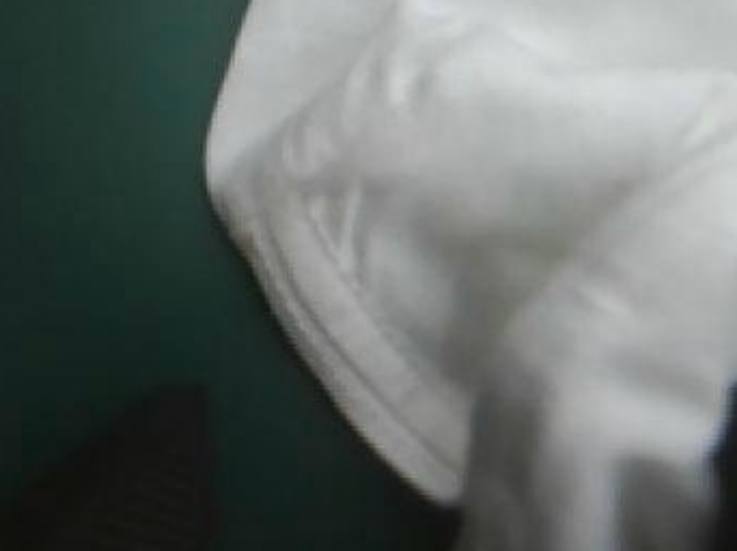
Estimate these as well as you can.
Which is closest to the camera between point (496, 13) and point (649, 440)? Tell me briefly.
In the depth comparison of point (496, 13) and point (649, 440), the closer one is point (649, 440).

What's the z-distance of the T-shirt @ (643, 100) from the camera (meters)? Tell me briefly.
The T-shirt @ (643, 100) is at a depth of 0.123m.

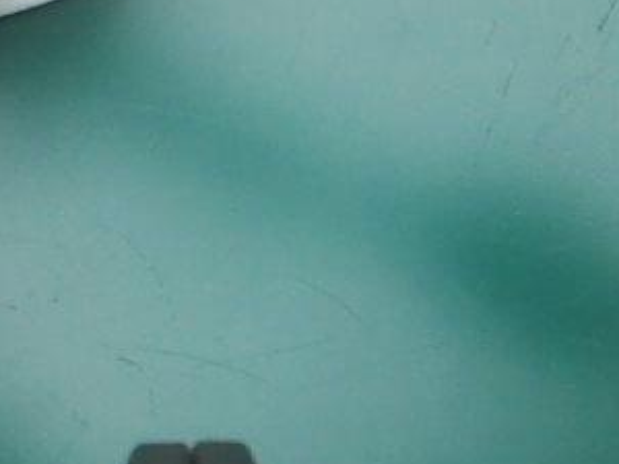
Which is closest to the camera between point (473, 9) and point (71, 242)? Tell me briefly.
In the depth comparison of point (473, 9) and point (71, 242), the closer one is point (71, 242).

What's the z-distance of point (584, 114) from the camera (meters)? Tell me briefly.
Point (584, 114) is at a depth of 0.413m.

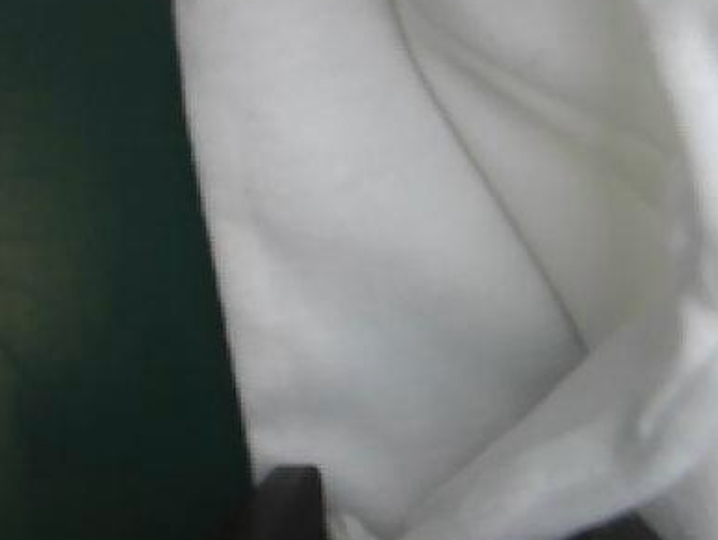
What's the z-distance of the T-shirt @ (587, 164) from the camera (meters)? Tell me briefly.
The T-shirt @ (587, 164) is at a depth of 0.104m.

